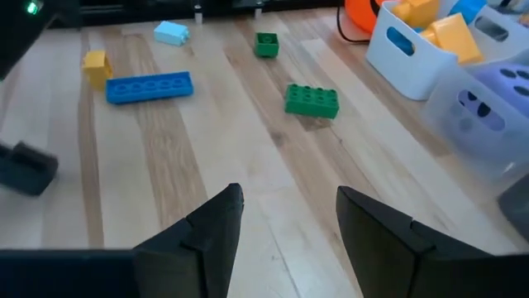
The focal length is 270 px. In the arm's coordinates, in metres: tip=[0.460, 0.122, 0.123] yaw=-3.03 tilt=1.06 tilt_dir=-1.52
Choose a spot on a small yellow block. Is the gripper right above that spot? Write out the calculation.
Small yellow block: pixel (412, 13)
Going straight down, the gripper lands at: (261, 282)
Gap right in the image ≈ 0.207 m
Gap up in the image ≈ 0.340 m
Image right, in the arm's axes = (cos(yaw), sin(yaw)) = (cos(-3.03), sin(-3.03)) = (-0.994, -0.111)
Image up, in the arm's axes = (-sin(yaw), cos(yaw)) = (0.111, -0.994)
Move = gap right * image right + gap up * image up = 0.207 * (-0.994, -0.111) + 0.340 * (0.111, -0.994) = (-0.168, -0.361) m
Target = tip + move = (0.460, 0.122) + (-0.168, -0.361) = (0.292, -0.239) m
Length of the move = sqrt((-0.168)^2 + (-0.361)^2) = 0.398 m
Lined up (within 0.02 m)? 0.398 >= 0.02, so no
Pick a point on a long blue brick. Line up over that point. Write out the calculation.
Long blue brick: pixel (135, 89)
Going straight down, the gripper lands at: (261, 282)
Gap right in the image ≈ -0.151 m
Gap up in the image ≈ 0.197 m
Image right, in the arm's axes = (cos(yaw), sin(yaw)) = (cos(-3.03), sin(-3.03)) = (-0.994, -0.111)
Image up, in the arm's axes = (-sin(yaw), cos(yaw)) = (0.111, -0.994)
Move = gap right * image right + gap up * image up = -0.151 * (-0.994, -0.111) + 0.197 * (0.111, -0.994) = (0.172, -0.179) m
Target = tip + move = (0.460, 0.122) + (0.172, -0.179) = (0.632, -0.057) m
Length of the move = sqrt(0.172^2 + (-0.179)^2) = 0.248 m
Lined up to begin with (within 0.02 m)? 0.248 >= 0.02, so no
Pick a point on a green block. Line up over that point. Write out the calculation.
Green block: pixel (311, 102)
Going straight down, the gripper lands at: (261, 282)
Gap right in the image ≈ 0.057 m
Gap up in the image ≈ 0.199 m
Image right, in the arm's axes = (cos(yaw), sin(yaw)) = (cos(-3.03), sin(-3.03)) = (-0.994, -0.111)
Image up, in the arm's axes = (-sin(yaw), cos(yaw)) = (0.111, -0.994)
Move = gap right * image right + gap up * image up = 0.057 * (-0.994, -0.111) + 0.199 * (0.111, -0.994) = (-0.035, -0.204) m
Target = tip + move = (0.460, 0.122) + (-0.035, -0.204) = (0.425, -0.082) m
Length of the move = sqrt((-0.035)^2 + (-0.204)^2) = 0.207 m
Lined up to begin with (within 0.02 m)? 0.207 >= 0.02, so no
